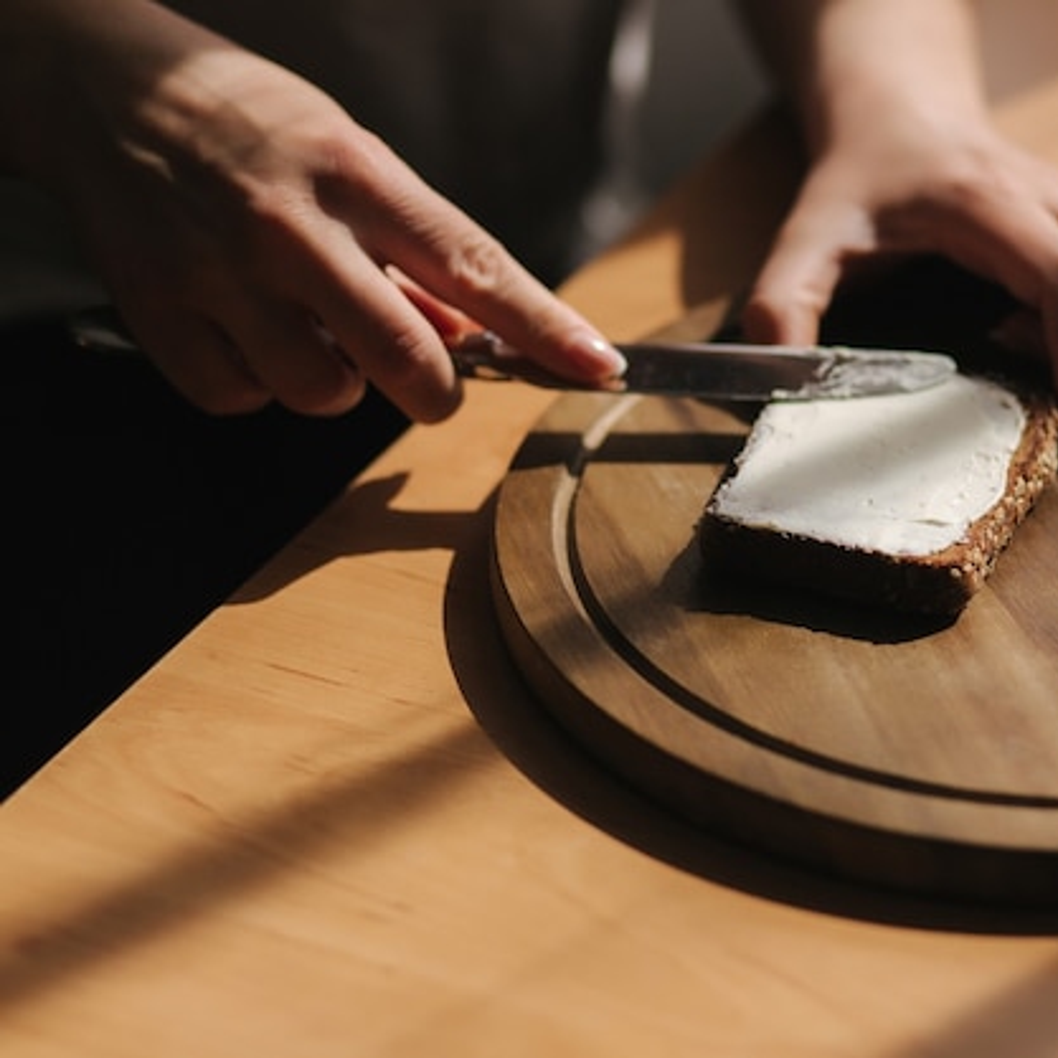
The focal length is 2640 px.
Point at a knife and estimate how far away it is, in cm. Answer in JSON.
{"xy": [660, 369], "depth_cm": 70.4}
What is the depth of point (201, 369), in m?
0.697
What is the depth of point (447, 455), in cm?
73.6
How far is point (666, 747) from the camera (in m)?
0.598
